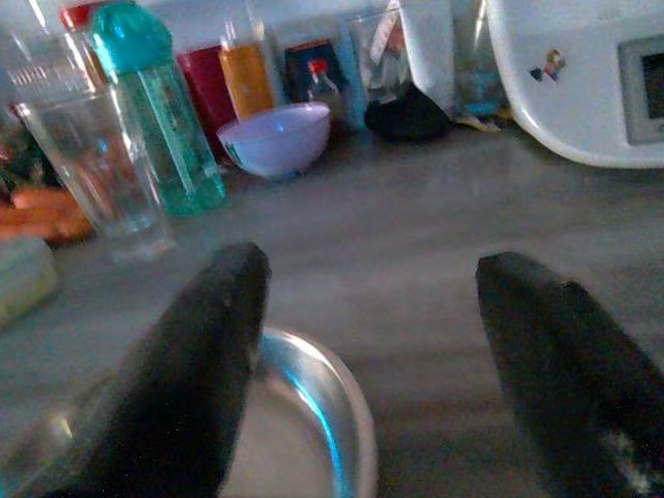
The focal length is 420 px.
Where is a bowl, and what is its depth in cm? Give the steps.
Position in the image: (275, 144)
Opposite edges: (232, 157), (329, 127)
Size in the image = √((329 − 232)² + (157 − 127)²) = 102 px
Real size ≈ 10.9 cm
Depth = focal length × real size ÷ size in the image = 420 × 10.9 ÷ 102 = 44.9 cm
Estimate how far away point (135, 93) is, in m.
0.370
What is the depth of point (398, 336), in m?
0.210
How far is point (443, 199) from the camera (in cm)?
33.8
